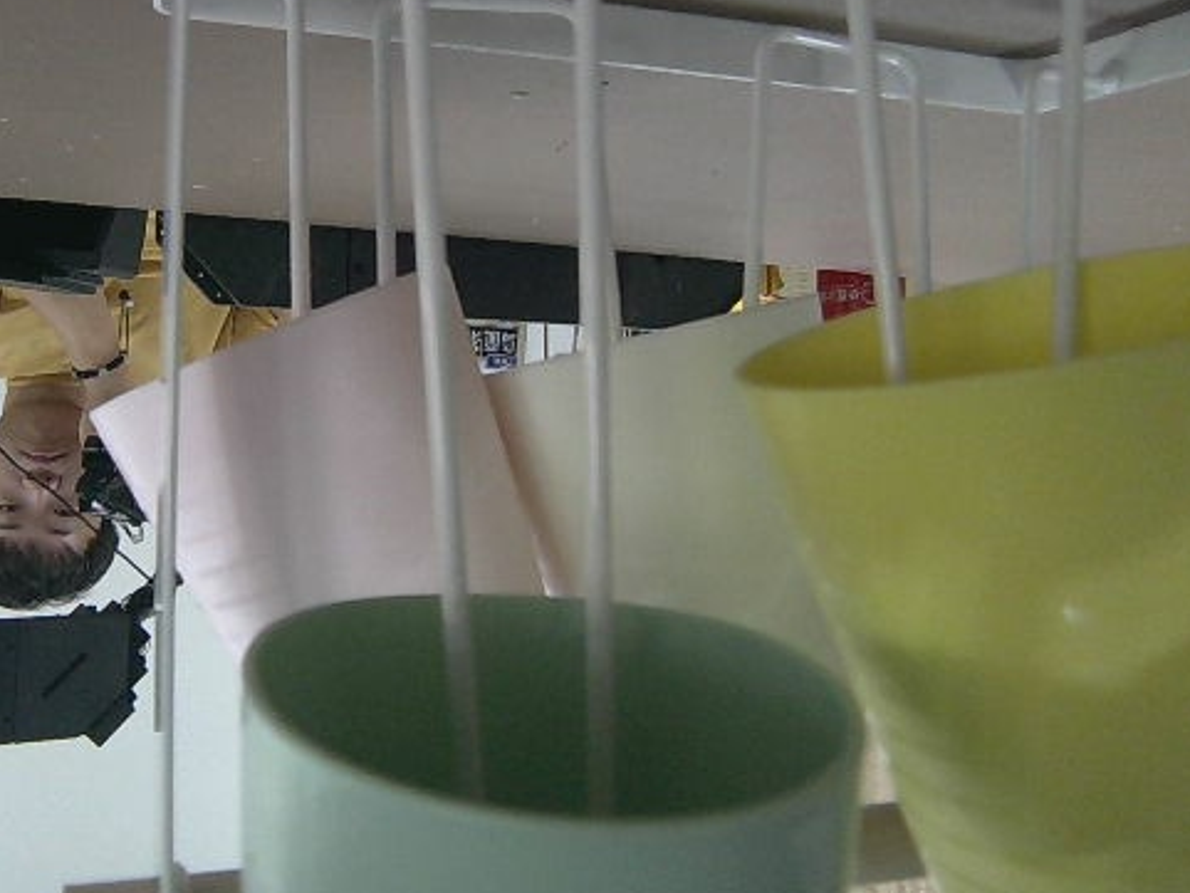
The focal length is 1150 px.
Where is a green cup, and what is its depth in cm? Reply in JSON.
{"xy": [736, 812], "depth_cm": 11.9}
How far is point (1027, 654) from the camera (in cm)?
14.0
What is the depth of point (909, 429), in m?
0.141
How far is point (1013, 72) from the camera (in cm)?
30.0
